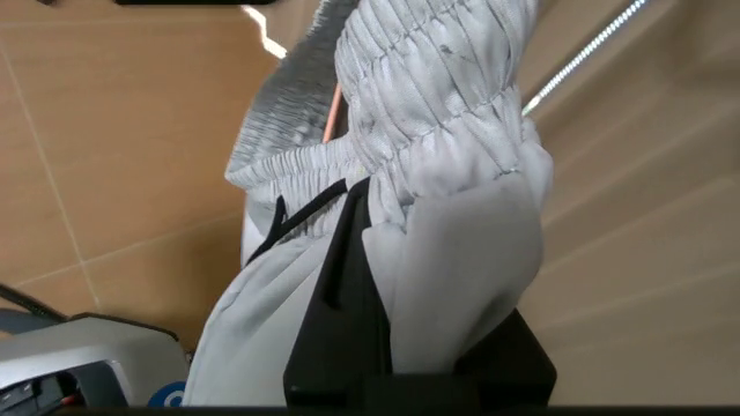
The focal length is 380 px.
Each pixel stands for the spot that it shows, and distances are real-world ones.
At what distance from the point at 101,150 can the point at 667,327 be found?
1.371 meters

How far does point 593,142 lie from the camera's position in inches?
23.78

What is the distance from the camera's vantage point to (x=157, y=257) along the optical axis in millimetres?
975

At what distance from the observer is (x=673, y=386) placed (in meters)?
0.666

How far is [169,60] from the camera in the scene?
121.2cm

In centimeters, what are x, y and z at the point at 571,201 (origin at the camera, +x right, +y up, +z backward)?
(36.6, 1.6, -67.2)

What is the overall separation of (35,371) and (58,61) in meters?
0.959

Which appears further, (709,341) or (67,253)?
(67,253)

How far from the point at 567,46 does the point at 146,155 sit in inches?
42.15

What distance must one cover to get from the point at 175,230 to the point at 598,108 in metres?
1.005

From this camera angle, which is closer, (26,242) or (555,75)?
(555,75)

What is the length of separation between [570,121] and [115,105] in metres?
1.200

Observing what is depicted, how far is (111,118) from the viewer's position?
42.62 inches

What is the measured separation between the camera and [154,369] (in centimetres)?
65.1

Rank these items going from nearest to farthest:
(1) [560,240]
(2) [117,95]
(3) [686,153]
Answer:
(3) [686,153] → (1) [560,240] → (2) [117,95]

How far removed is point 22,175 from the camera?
0.954 meters

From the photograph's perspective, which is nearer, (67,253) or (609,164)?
(609,164)

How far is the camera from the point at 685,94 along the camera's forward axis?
49.4 centimetres

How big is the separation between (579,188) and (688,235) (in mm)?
164

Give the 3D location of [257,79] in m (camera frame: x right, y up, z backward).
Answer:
(-0.383, 0.454, -1.288)

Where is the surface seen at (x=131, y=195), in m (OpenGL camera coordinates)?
(-0.646, 0.041, -1.015)

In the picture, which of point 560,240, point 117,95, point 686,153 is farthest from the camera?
point 117,95

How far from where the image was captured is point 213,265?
3.291 ft
